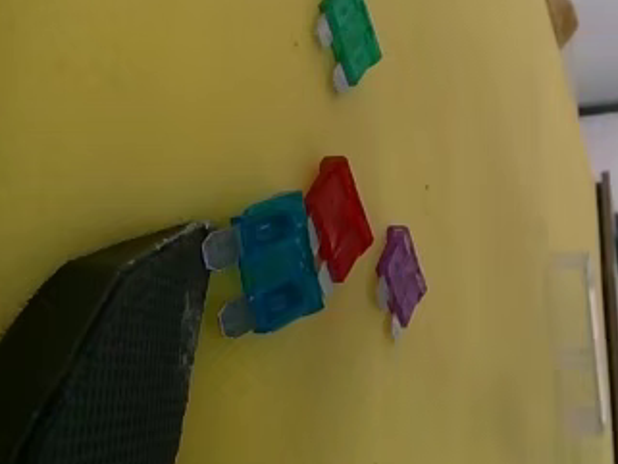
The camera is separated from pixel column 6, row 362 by 6.6 cm.
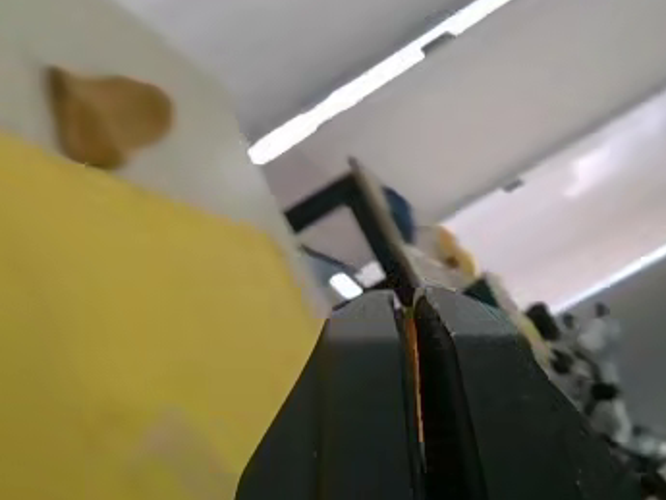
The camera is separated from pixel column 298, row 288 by 80.6 cm.
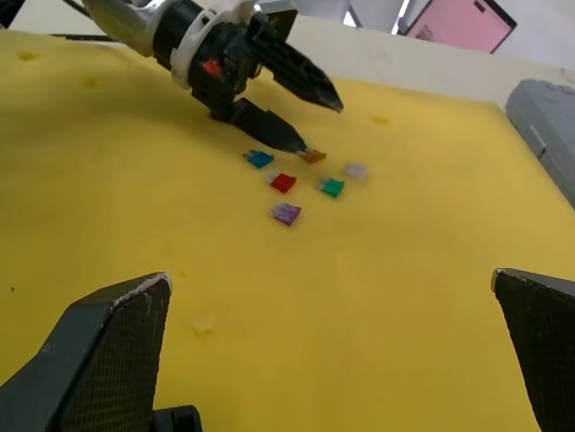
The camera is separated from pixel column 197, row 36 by 35.6 cm.
